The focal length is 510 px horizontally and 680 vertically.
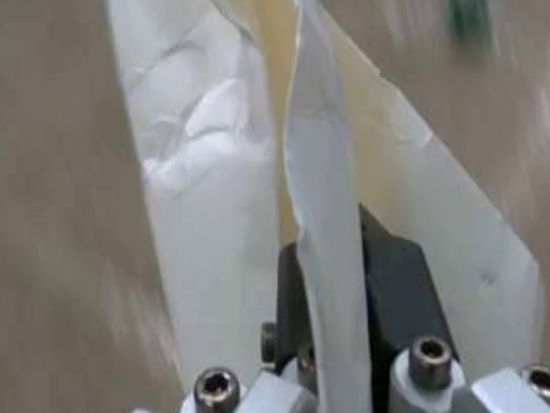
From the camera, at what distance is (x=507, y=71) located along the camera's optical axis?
711 mm

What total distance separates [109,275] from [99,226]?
7.5cm

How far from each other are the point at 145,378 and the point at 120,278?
12.1 cm

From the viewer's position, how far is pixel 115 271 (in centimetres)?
58.7

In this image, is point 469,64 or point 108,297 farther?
point 469,64

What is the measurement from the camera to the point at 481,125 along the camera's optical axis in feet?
2.121

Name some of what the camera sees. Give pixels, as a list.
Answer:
- paper (211, 127)

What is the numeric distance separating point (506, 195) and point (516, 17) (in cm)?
35.1

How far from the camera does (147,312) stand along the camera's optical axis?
0.540 m

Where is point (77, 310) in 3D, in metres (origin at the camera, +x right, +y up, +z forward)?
(-0.214, -0.084, 0.557)

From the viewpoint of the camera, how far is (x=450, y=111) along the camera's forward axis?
67.5 centimetres

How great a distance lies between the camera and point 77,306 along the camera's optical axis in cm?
56.1

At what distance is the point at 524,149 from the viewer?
0.605m

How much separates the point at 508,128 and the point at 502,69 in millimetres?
115

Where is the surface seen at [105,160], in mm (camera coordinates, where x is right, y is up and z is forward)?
(-238, 49, 730)

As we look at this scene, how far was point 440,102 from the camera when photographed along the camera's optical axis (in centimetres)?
68.9
